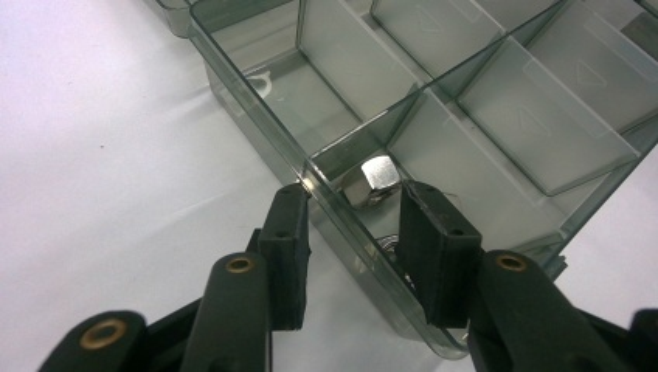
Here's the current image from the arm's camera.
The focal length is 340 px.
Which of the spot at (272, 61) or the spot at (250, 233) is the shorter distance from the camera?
The spot at (250, 233).
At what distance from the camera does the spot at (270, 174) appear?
13.5 cm.
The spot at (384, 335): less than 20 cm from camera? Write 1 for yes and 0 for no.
1
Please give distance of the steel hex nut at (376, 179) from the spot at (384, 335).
5.7 cm.
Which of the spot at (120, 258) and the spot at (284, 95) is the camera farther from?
The spot at (284, 95).
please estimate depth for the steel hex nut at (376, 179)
10.6 cm.
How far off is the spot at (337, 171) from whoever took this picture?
11.9 cm.
